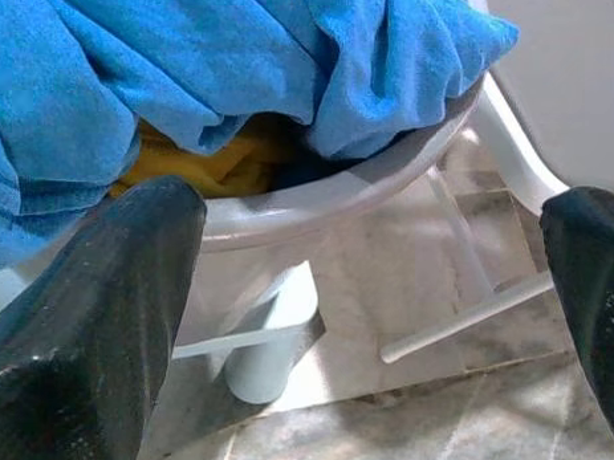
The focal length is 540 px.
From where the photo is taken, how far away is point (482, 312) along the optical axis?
70.3 centimetres

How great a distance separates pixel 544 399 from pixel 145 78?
0.885 m

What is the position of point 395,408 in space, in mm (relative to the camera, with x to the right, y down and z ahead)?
(130, 261, 800)

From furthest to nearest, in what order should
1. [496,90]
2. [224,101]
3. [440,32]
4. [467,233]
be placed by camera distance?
[467,233] → [496,90] → [440,32] → [224,101]

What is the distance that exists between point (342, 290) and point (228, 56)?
73.3 cm

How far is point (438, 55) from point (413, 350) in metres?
0.665

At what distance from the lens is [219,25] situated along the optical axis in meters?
0.142

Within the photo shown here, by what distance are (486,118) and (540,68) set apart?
0.100 m

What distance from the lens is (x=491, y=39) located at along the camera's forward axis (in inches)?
8.18

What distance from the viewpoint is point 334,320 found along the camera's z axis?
838 mm

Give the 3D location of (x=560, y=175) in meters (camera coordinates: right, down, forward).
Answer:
(0.231, -0.049, 0.478)

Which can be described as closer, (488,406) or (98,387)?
(98,387)

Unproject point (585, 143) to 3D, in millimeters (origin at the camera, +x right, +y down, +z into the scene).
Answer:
(273, -84, 509)

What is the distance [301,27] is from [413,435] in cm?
74.3

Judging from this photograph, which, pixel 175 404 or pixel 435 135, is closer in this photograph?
pixel 435 135

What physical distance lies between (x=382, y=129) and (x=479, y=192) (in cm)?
88.6

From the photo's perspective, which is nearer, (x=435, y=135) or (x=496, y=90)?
(x=435, y=135)

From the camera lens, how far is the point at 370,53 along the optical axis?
0.542ft

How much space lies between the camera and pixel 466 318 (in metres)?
0.718

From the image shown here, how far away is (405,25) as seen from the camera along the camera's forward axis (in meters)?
0.169

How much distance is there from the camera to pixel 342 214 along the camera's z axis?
7.71 inches

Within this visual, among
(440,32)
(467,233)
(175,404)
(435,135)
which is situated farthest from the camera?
(467,233)

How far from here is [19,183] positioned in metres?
0.138
